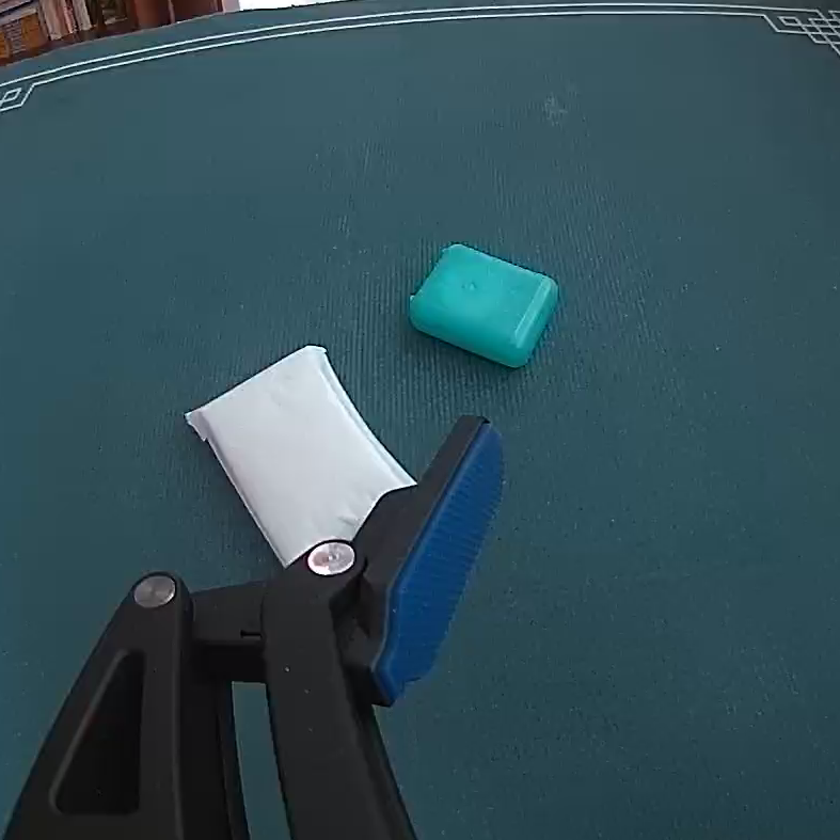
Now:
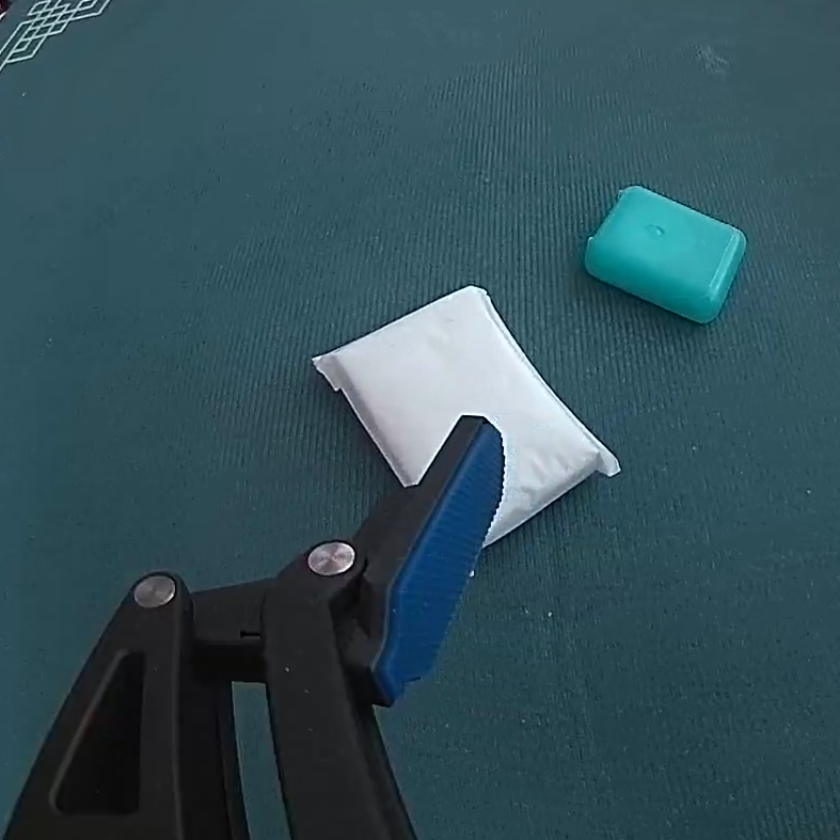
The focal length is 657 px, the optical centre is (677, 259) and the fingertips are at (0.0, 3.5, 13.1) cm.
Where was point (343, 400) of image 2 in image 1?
[209, 449]
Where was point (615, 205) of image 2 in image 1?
[438, 263]
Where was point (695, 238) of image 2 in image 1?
[505, 289]
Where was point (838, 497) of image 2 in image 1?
[654, 524]
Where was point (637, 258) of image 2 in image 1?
[453, 312]
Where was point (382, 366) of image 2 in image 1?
[237, 420]
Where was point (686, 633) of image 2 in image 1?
[497, 650]
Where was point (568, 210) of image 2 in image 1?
[405, 269]
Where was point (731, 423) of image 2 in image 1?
[540, 459]
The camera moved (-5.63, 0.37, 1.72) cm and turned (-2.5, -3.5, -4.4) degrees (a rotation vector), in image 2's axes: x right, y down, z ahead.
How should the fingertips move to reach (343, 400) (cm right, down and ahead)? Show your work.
Same point in image 1: (209, 449)
Lens distortion: too large to triangulate
Depth by eye ≈ 18.3 cm
Right of the camera ≈ -10.4 cm
Down from the camera ≈ 4.4 cm
Offset = (right, down, depth) − fingertips = (-10.4, 4.4, 18.3) − (0.0, 3.5, 13.1) = (-10.4, 0.9, 5.2) cm
Between the fingers? no
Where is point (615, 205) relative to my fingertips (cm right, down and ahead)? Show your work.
Same point in image 1: (438, 263)
Lens distortion: too large to triangulate
Depth by eye ≈ 23.7 cm
Right of the camera = (x − centre x) × depth / focal length = (615 − 677) × 23.7 / 657 = -2.2 cm
Down from the camera = (y − centre y) × depth / focal length = (205 − 259) × 23.7 / 657 = -1.9 cm
Offset = (right, down, depth) − fingertips = (-2.2, -1.9, 23.7) − (0.0, 3.5, 13.1) = (-2.2, -5.4, 10.6) cm
Between the fingers? no
